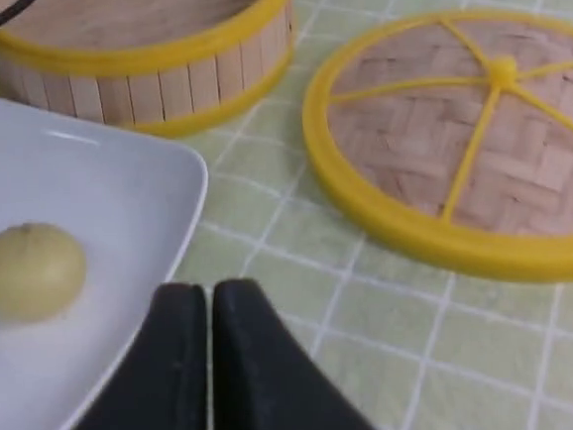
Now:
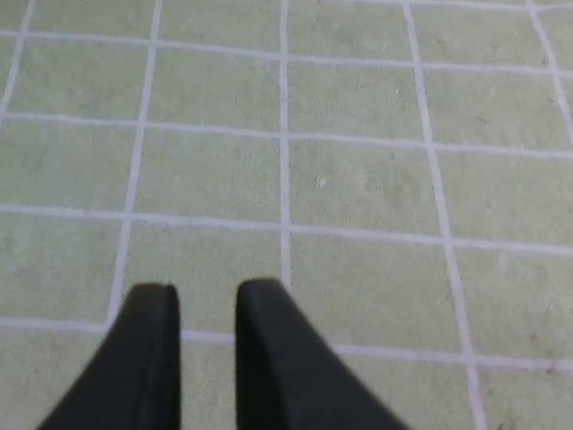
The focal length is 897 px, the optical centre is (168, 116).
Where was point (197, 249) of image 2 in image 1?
out of view
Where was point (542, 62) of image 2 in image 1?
out of view
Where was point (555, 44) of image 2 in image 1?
out of view
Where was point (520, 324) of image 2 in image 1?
out of view
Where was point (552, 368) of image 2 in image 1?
out of view
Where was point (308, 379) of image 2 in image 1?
on the gripper
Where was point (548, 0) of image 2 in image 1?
out of view
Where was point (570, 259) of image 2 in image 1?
out of view
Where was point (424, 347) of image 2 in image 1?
out of view
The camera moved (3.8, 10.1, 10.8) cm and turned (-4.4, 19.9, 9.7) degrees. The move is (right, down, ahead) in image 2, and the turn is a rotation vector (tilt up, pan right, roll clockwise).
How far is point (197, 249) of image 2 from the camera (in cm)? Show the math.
In image 1: out of view, so can't triangulate
Depth by eye: about 26.8 cm
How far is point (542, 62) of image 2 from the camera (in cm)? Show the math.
In image 1: out of view, so can't triangulate
Depth by eye: about 33.1 cm
